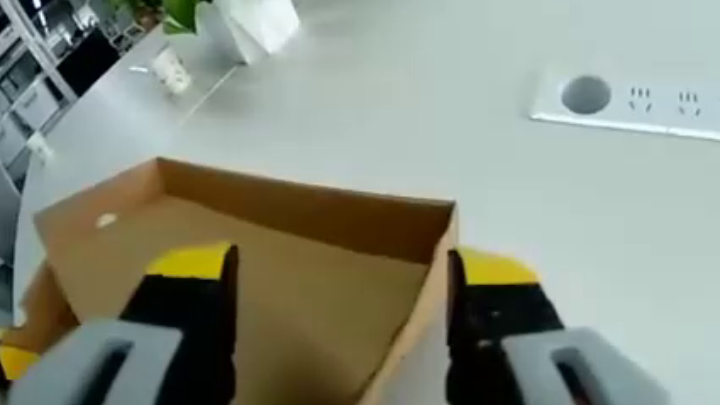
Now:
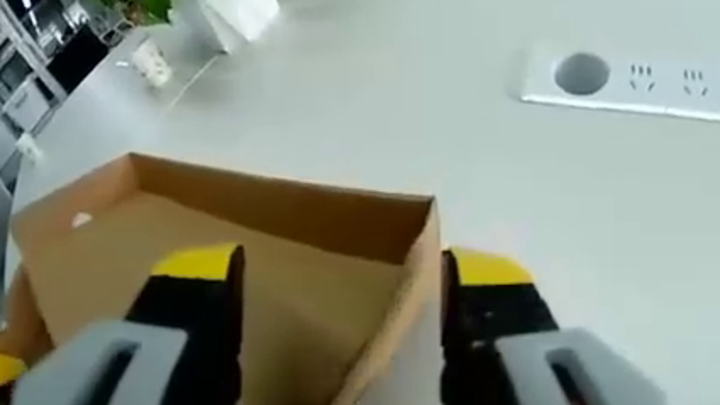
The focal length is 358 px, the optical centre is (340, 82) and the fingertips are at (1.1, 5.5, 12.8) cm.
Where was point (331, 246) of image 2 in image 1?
[359, 247]
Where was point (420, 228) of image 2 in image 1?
[443, 230]
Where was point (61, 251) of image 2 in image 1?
[86, 249]
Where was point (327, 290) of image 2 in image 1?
[353, 289]
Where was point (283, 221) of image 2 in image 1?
[310, 223]
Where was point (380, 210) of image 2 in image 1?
[406, 214]
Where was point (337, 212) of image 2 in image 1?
[362, 216]
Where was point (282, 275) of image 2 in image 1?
[308, 275]
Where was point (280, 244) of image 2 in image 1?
[308, 246]
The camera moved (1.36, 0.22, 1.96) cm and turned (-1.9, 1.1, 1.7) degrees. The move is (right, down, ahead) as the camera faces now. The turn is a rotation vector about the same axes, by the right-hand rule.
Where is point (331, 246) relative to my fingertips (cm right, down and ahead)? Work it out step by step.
Match in image 1: (359, 247)
Lens distortion: too large to triangulate
Estimated depth: about 17.4 cm
Right of the camera: about -0.5 cm
Down from the camera: about 8.6 cm
From the fingertips = (right, down, depth) - fingertips = (-0.5, 8.6, 17.4) - (1.1, 5.5, 12.8) = (-1.6, 3.1, 4.6) cm
If I closed now, would that point be between the fingertips? no
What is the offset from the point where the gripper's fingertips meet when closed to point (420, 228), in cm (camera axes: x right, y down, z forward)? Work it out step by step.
Match in image 1: (443, 230)
Lens distortion: too large to triangulate
Estimated depth: about 14.1 cm
Right of the camera: about 3.4 cm
Down from the camera: about 6.2 cm
From the fingertips = (right, down, depth) - fingertips = (3.4, 6.2, 14.1) - (1.1, 5.5, 12.8) = (2.3, 0.7, 1.3) cm
If I closed now, would that point be between the fingertips? maybe
